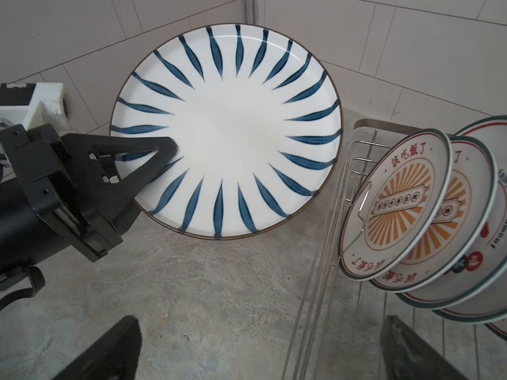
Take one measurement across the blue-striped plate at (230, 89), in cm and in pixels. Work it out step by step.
True size: about 20.0 cm
Opposite edges: (192, 30), (267, 229)
Apparent size = sqrt((267 - 192)^2 + (229 - 30)^2) = 213 px
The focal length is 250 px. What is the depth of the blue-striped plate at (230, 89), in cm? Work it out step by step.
Distance = focal length * true size / apparent size = 250 * 20.0 / 213 = 23.5 cm
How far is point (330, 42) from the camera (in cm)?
56.6
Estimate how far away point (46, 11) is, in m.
0.397
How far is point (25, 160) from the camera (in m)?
0.151
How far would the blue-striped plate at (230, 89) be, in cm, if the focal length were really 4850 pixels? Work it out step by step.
Distance = focal length * true size / apparent size = 4850 * 20.0 / 213 = 455.4 cm
